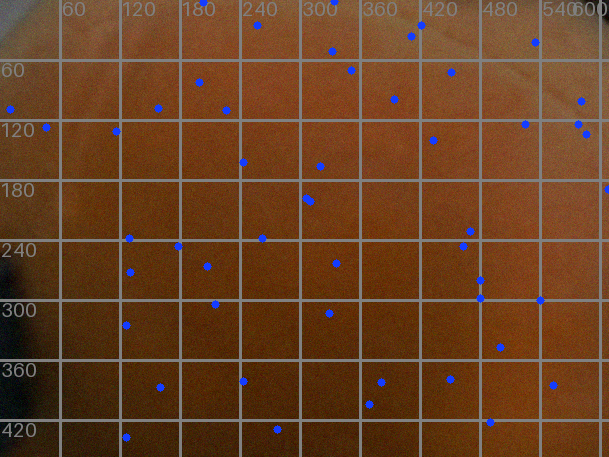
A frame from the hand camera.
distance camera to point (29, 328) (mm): 83
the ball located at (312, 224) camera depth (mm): 74
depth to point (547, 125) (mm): 77
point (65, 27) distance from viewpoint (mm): 81
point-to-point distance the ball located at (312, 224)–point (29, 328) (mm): 38
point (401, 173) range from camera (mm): 75
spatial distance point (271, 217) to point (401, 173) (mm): 15
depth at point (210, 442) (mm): 81
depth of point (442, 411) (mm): 77
